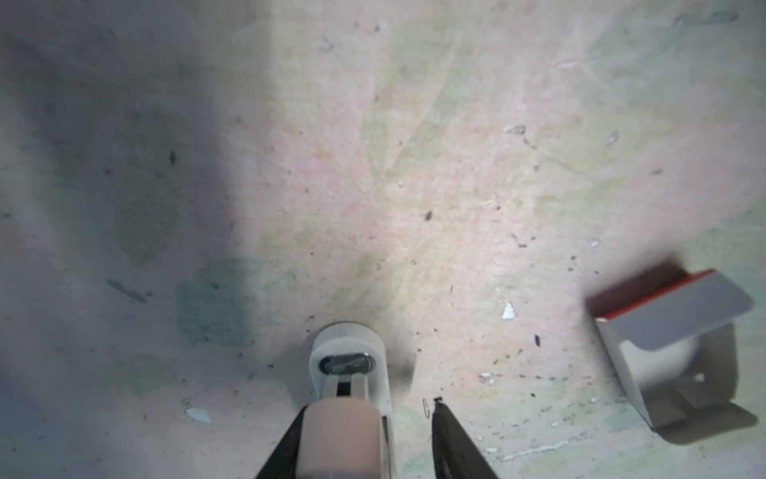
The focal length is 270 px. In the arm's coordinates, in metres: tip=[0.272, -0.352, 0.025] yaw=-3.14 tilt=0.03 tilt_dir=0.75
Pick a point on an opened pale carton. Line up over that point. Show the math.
Opened pale carton: pixel (671, 331)
Where the gripper would land: (370, 397)
Gap right in the image ~ 0.084 m
Gap up in the image ~ 0.039 m
Image right, in the arm's axes = (cos(yaw), sin(yaw)) = (cos(-3.14), sin(-3.14)) = (-1.000, -0.002)
Image up, in the arm's axes = (-sin(yaw), cos(yaw)) = (0.002, -1.000)
Move = gap right * image right + gap up * image up = 0.084 * (-1.000, -0.002) + 0.039 * (0.002, -1.000) = (-0.084, -0.039) m
Goal = tip + move = (0.272, -0.352) + (-0.084, -0.039) = (0.188, -0.391) m
Length of the move = sqrt((-0.084)**2 + (-0.039)**2) = 0.093 m
Lined up already (within 0.02 m)? 0.093 >= 0.02, so no
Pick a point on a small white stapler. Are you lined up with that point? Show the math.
Small white stapler: pixel (348, 364)
Where the gripper would land: (370, 397)
Gap right in the image ~ -0.008 m
Gap up in the image ~ 0.015 m
Image right, in the arm's axes = (cos(yaw), sin(yaw)) = (cos(-3.14), sin(-3.14)) = (-1.000, -0.002)
Image up, in the arm's axes = (-sin(yaw), cos(yaw)) = (0.002, -1.000)
Move = gap right * image right + gap up * image up = -0.008 * (-1.000, -0.002) + 0.015 * (0.002, -1.000) = (0.008, -0.015) m
Goal = tip + move = (0.272, -0.352) + (0.008, -0.015) = (0.280, -0.367) m
Length of the move = sqrt(0.008**2 + (-0.015)**2) = 0.017 m
Lined up (within 0.02 m)? 0.017 < 0.02, so yes
